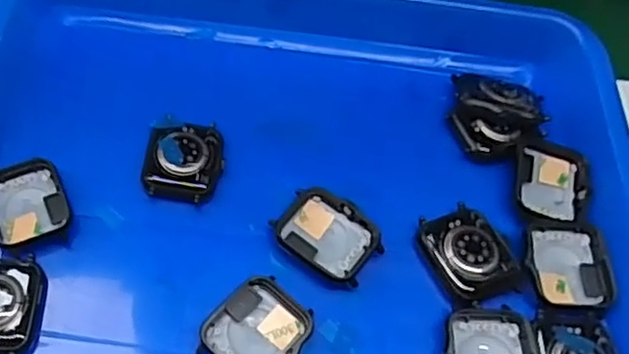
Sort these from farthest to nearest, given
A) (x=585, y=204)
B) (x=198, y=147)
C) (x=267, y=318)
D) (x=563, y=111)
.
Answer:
(x=563, y=111) → (x=585, y=204) → (x=198, y=147) → (x=267, y=318)

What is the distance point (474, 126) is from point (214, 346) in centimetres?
17.9

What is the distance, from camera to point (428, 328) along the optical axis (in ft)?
0.957

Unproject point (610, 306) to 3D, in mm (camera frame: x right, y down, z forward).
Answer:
(130, 59, 315)

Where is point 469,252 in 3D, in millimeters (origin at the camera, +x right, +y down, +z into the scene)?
(68, 35, 306)

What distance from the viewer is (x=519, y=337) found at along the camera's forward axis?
29.4 centimetres

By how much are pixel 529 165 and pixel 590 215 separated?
0.119 ft

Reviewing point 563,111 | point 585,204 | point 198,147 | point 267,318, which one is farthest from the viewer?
point 563,111

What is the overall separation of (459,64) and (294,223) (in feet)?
0.530

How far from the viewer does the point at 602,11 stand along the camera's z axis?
188.4 cm

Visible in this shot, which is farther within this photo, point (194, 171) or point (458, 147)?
point (458, 147)

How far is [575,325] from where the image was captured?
0.987ft

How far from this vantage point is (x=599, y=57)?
37.7 centimetres

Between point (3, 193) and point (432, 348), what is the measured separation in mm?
207

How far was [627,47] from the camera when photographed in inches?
73.60

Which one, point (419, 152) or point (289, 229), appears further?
point (419, 152)

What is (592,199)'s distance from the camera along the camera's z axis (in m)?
0.343

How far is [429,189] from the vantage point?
33.0cm

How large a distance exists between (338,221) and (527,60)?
0.163 meters

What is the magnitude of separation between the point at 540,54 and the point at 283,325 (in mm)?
224

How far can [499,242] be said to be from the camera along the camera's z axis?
314 mm

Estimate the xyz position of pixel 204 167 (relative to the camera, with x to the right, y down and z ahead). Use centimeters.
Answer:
(-5.4, -0.5, 30.3)

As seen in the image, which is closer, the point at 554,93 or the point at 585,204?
the point at 585,204
